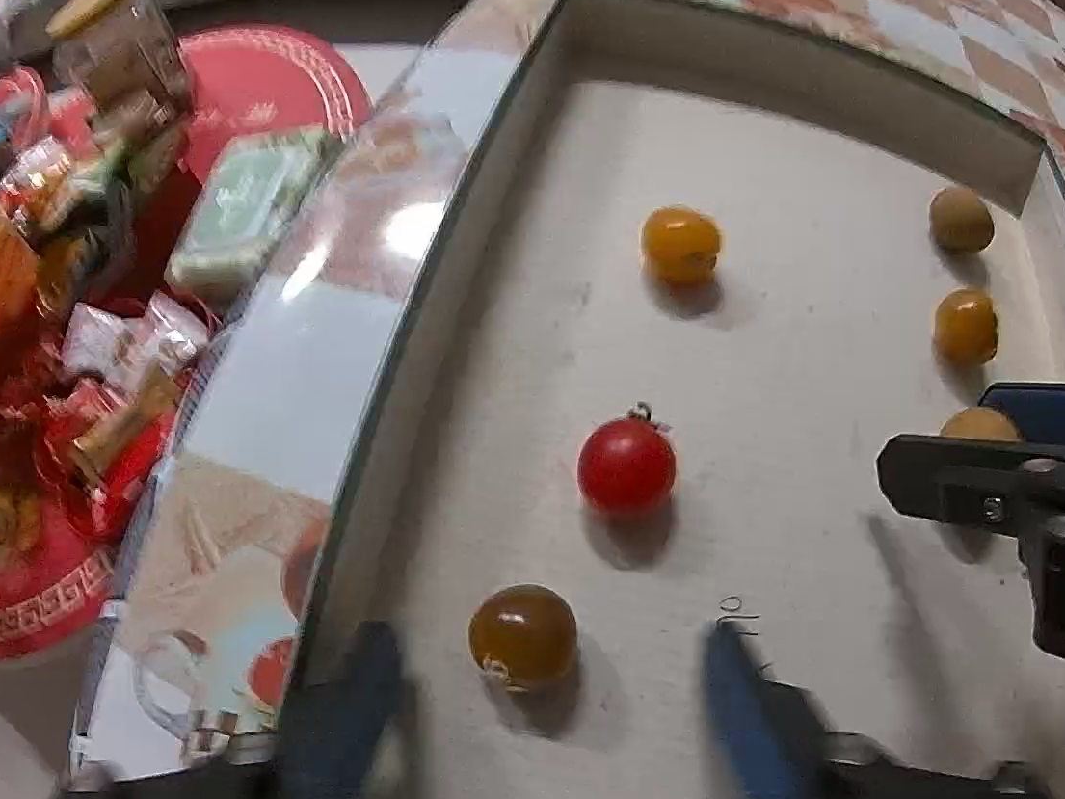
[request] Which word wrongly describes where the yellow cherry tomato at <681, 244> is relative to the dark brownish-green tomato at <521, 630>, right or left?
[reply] Left
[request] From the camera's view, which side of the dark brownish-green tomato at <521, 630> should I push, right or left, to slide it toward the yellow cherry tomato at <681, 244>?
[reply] Left
